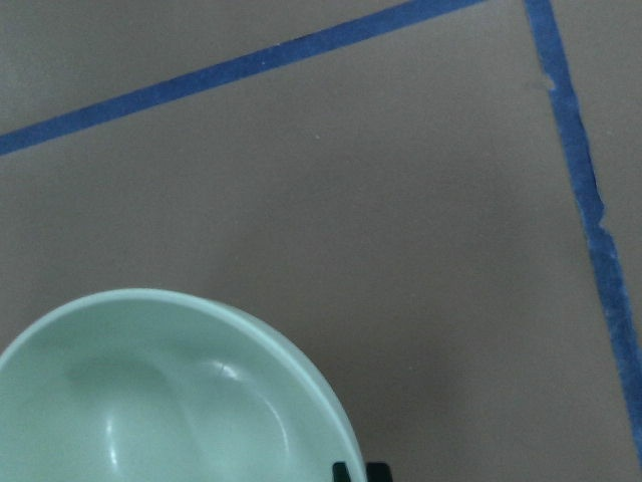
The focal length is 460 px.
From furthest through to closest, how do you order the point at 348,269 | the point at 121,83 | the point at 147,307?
1. the point at 121,83
2. the point at 348,269
3. the point at 147,307

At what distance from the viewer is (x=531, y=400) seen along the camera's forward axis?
184 millimetres

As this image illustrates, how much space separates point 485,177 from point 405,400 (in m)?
0.097

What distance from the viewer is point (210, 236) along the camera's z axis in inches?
8.27

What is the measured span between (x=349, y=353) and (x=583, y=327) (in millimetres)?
93

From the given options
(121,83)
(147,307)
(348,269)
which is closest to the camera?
(147,307)

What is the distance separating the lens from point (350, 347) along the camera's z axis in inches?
7.79

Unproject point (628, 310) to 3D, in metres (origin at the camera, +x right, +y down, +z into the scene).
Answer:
(0.118, 0.027, 0.178)

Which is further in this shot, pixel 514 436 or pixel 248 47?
pixel 248 47

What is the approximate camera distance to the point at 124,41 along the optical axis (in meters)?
0.218

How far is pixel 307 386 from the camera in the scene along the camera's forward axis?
7.00 inches

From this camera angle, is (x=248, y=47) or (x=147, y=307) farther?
(x=248, y=47)

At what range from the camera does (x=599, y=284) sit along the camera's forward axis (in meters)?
0.180

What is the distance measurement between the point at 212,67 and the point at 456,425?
0.187 metres

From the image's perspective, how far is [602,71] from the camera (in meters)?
0.179

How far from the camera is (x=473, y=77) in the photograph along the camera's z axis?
7.42 inches

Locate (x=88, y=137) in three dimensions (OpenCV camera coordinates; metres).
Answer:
(-0.112, -0.049, 0.222)

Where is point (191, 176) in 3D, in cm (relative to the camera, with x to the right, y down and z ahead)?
(-6.0, -2.9, 21.2)

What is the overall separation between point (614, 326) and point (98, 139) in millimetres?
238

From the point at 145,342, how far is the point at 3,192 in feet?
0.391

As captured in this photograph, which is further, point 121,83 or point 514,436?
point 121,83

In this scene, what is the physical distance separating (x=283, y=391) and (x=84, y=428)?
0.278 feet

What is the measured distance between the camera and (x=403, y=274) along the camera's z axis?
0.636ft
